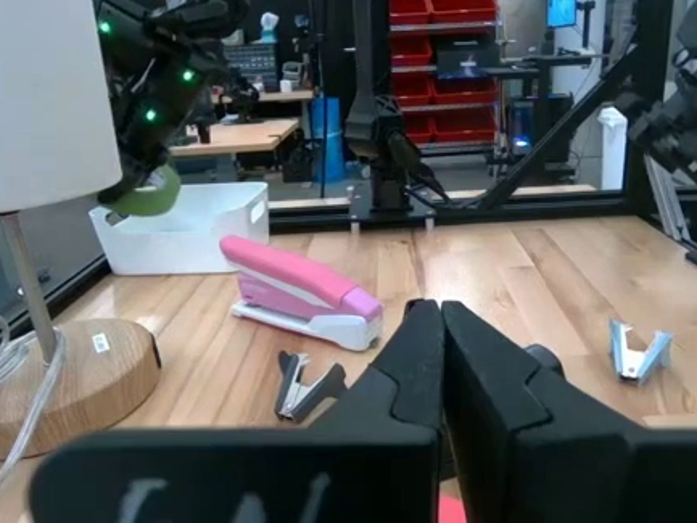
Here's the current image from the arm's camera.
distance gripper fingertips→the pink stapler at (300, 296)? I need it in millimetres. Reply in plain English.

Something like 378 mm.

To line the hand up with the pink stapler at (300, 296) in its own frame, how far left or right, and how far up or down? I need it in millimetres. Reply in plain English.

Shift 98 mm left and 156 mm down.

